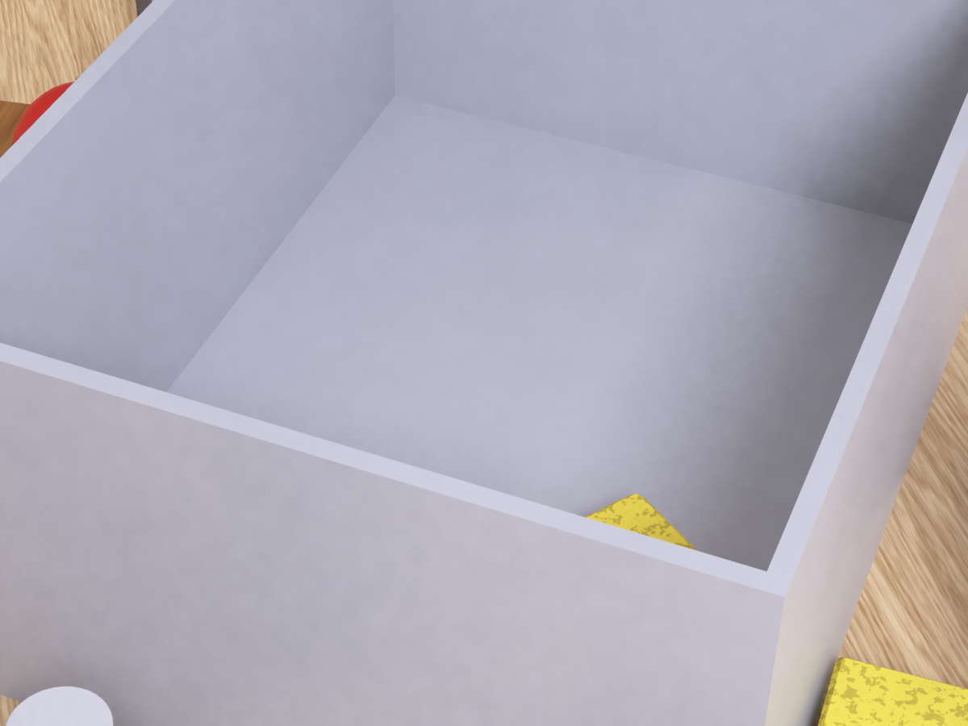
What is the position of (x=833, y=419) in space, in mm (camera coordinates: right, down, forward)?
(103, 17, 629)

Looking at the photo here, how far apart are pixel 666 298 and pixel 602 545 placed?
0.349m

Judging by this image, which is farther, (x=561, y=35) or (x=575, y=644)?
(x=561, y=35)

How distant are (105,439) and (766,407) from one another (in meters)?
0.326

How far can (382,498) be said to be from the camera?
61.6 centimetres

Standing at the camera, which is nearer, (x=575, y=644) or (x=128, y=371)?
(x=575, y=644)

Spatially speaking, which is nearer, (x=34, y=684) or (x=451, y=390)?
(x=34, y=684)

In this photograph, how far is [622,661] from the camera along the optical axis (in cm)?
62.0

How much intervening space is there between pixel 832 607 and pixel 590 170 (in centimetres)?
33.8

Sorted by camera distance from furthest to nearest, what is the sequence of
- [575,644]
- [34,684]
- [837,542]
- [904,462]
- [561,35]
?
1. [561,35]
2. [904,462]
3. [34,684]
4. [837,542]
5. [575,644]

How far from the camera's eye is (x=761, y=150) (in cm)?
97.7

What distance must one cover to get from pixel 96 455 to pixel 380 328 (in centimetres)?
27.1

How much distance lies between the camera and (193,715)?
2.380 ft

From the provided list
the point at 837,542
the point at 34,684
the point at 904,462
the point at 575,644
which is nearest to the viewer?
the point at 575,644

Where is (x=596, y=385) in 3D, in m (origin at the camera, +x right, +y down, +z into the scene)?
(0.047, 0.009, 0.887)

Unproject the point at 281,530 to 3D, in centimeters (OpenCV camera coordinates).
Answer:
(-6.1, 5.0, 64.3)

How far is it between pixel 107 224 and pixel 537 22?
0.271 metres

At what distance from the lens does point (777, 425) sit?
870 mm

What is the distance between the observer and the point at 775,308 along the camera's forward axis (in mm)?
925

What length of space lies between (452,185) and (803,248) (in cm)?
16.3

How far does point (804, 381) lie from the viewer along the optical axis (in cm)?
89.0

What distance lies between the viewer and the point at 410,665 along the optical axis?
2.167 feet

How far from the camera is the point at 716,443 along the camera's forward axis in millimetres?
862
